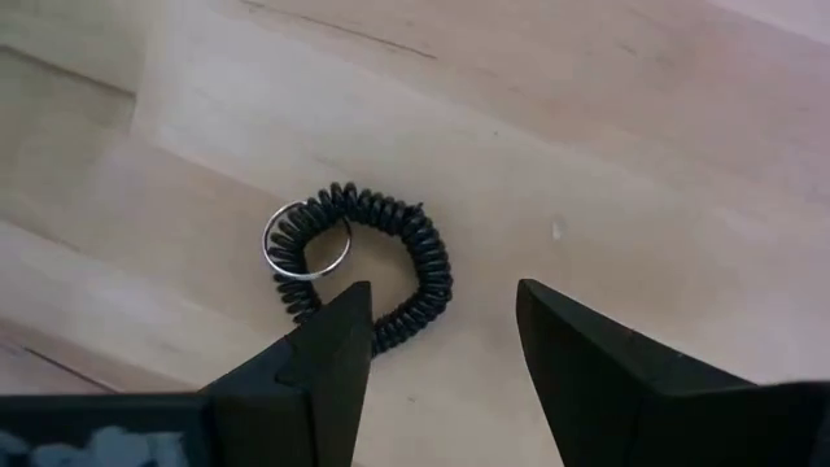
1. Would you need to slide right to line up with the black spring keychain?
nope
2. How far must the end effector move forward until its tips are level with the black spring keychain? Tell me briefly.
Roughly 2.3 cm.
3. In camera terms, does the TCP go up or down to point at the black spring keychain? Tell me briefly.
Up, in the camera frame.
